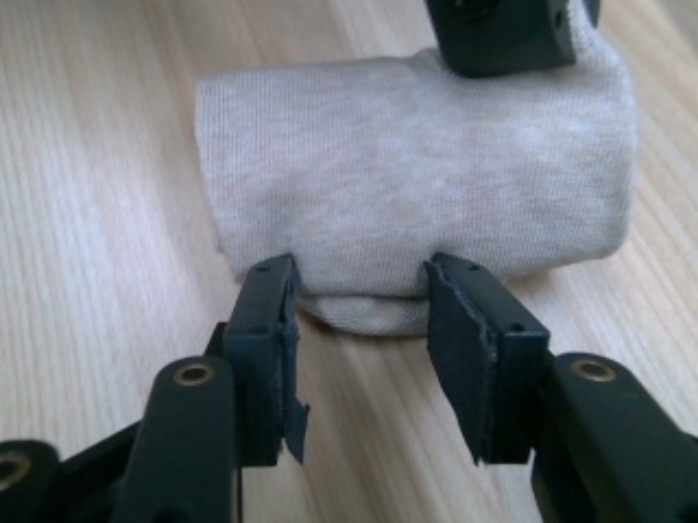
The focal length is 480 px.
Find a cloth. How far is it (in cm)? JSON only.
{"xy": [382, 162], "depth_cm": 9.6}
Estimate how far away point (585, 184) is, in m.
0.09
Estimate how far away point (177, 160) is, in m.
0.12
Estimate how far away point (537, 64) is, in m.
0.09
